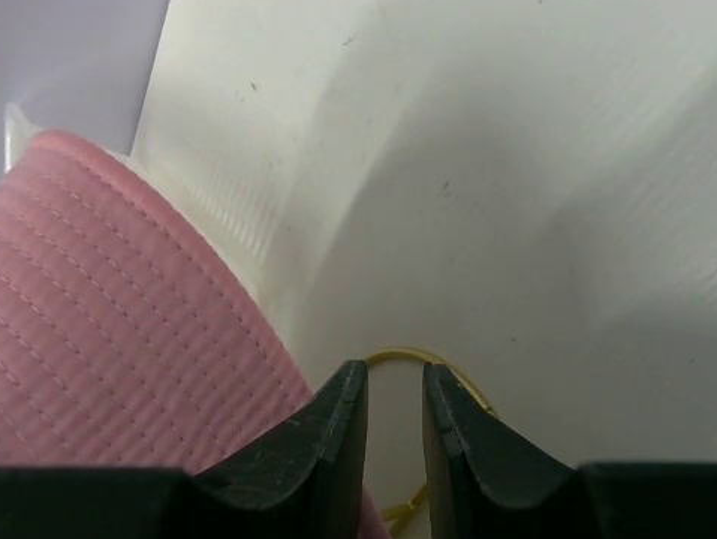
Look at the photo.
Distance of the spot at pixel (593, 487) from the lens, in millimeters? Roughly is fine. Return JSON.
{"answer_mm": 31}
Guess how far the spot at pixel (313, 160) is from the lens. In millimeters, please. Roughly is fine. Return JSON.
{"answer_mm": 323}
From the viewpoint of this shot, is the spot at pixel (512, 234) under 490 mm away? Return JSON.
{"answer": true}
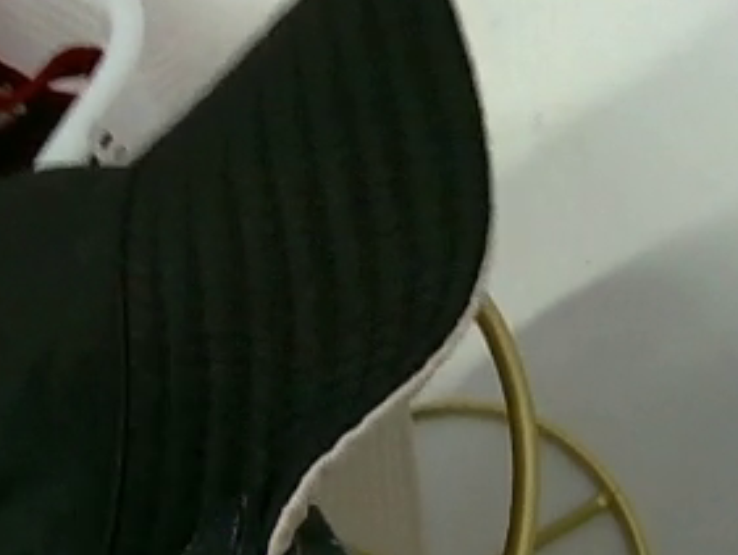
Distance of the spot at pixel (631, 156) from the lens, in millimeters? Roughly is fine. Return JSON.
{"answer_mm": 405}
Guess how far the spot at pixel (589, 85) is from the lens. In millimeters, please. Roughly is fine. Return JSON.
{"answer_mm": 424}
From the viewpoint of this shot, is the spot at pixel (476, 435) under 900 mm away? Return JSON.
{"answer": true}
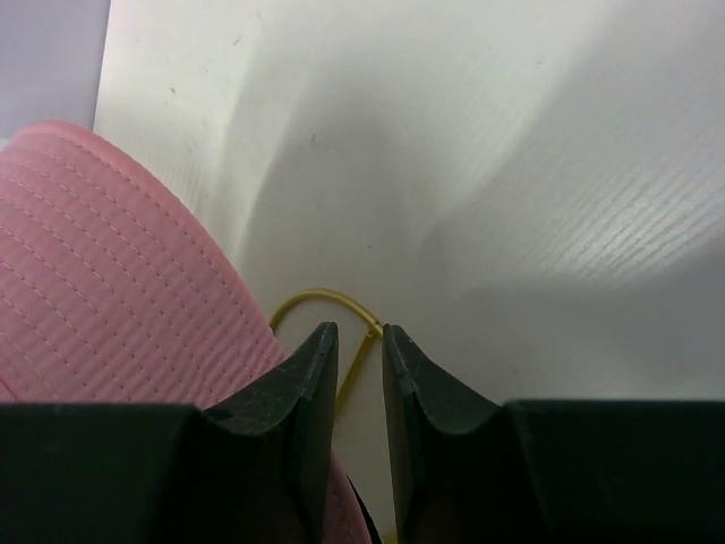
Distance of the spot at pixel (161, 99) from the lens, in millimeters? Roughly is fine. Return JSON.
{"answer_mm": 376}
Guess how far the spot at pixel (172, 348) is from the lens. In millimeters, please. Roughly is fine. Return JSON.
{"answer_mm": 124}
From the viewpoint of this shot, is the spot at pixel (301, 56) under 450 mm away? Return JSON.
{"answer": true}
